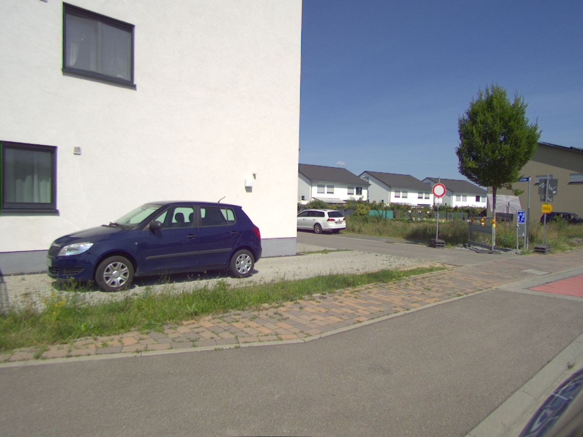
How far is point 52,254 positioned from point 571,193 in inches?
1769

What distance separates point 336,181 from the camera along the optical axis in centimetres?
6186

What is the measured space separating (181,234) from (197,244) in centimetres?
36

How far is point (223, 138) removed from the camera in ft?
31.8

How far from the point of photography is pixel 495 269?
981 centimetres

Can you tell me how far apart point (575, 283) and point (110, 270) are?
9.78m

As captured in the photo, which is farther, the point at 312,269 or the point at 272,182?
the point at 272,182

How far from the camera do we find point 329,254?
11501mm

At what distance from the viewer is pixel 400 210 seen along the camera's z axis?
53.4 metres

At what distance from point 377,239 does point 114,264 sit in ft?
49.9

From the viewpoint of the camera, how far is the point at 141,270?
5.97 meters

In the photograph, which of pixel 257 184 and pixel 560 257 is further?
pixel 560 257

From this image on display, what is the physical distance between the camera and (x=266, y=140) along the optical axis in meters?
10.6

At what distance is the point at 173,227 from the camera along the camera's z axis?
759 cm

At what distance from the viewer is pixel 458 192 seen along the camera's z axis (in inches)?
3223

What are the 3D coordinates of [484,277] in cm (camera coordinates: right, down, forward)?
(457, 134, 885)

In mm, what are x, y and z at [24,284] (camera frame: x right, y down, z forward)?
(-4373, 1054, 5728)

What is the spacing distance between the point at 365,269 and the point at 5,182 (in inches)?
302

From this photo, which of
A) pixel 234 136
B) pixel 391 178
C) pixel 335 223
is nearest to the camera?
pixel 234 136

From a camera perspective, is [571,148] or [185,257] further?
[571,148]

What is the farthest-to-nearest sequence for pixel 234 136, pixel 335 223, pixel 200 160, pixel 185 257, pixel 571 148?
pixel 571 148, pixel 335 223, pixel 234 136, pixel 200 160, pixel 185 257

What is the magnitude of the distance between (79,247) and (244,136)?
18.7ft

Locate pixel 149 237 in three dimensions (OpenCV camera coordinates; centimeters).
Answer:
(-240, 31, 601)
